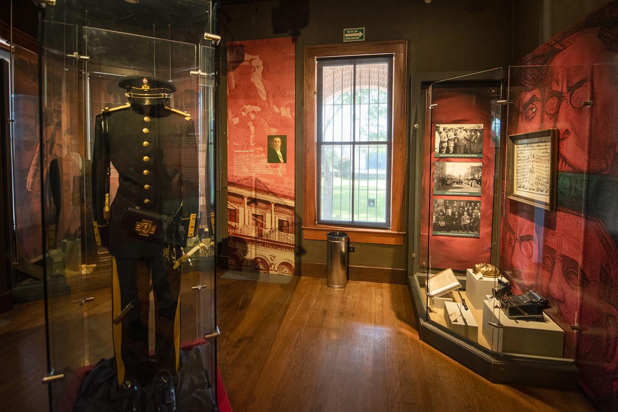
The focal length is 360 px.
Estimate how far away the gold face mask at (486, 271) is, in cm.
258.0
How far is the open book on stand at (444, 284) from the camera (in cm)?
291.4
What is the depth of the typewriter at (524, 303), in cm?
235.9
